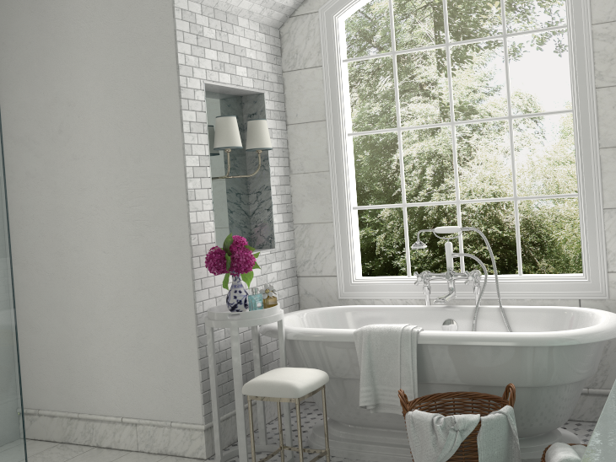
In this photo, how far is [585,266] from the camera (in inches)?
178

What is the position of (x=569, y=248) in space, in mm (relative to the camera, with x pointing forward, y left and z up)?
(9454, -3345, -222)

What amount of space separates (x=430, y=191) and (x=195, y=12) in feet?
20.6

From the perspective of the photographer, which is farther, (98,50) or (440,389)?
(98,50)

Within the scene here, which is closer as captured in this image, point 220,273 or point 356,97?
point 220,273

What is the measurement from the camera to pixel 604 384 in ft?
14.8

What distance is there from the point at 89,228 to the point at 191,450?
1.52 meters

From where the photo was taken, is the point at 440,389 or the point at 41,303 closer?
the point at 440,389

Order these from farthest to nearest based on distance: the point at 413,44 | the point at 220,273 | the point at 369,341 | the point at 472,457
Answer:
the point at 413,44, the point at 220,273, the point at 369,341, the point at 472,457

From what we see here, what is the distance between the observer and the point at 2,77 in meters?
5.08

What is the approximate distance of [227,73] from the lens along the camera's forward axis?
4.83m

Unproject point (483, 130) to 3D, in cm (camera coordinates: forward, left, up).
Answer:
(986, -235, 135)

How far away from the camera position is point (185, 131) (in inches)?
174

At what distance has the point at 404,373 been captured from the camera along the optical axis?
12.8ft

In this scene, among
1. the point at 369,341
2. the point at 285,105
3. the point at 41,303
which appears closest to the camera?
the point at 369,341

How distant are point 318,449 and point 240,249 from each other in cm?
119

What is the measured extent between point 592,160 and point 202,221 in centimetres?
239

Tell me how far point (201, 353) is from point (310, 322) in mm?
805

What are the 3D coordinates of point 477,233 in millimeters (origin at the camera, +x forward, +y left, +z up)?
(10015, -2286, -40)

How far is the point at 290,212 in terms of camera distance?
5.46 metres

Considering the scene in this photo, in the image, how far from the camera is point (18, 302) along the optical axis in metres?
5.16

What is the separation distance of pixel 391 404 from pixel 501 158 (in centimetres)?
647

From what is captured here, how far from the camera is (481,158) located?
9903mm
